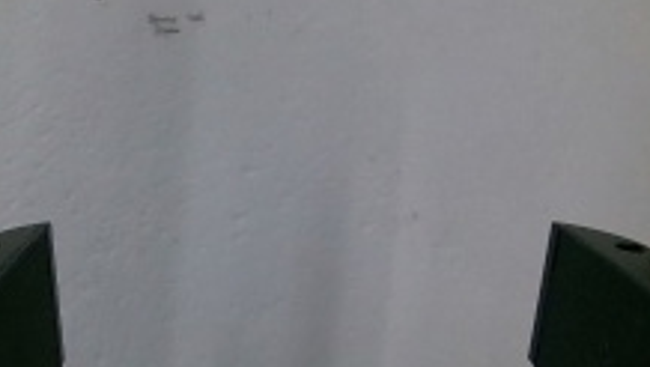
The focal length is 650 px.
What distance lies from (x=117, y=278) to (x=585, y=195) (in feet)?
0.452

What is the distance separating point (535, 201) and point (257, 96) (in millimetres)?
86

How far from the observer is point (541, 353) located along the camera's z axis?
11.6cm

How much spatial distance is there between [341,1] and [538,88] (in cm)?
6.2

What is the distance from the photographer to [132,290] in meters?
0.182

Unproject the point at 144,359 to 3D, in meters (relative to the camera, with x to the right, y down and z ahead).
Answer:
(-0.053, 0.051, 0.181)

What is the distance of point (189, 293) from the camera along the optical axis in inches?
7.23

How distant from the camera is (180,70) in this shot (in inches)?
7.42

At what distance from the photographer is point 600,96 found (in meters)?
0.200

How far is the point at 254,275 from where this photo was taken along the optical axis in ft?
0.610

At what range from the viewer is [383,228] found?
0.191 meters

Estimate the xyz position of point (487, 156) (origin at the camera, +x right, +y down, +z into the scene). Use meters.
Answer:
(0.046, -0.007, 0.196)

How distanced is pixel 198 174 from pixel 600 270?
119 millimetres

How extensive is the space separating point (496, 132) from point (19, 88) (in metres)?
0.139

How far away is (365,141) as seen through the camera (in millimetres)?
192

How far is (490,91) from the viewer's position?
0.197 m

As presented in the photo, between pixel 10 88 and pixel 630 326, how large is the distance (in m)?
0.169

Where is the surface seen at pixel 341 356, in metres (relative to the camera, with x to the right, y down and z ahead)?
(0.004, 0.050, 0.187)
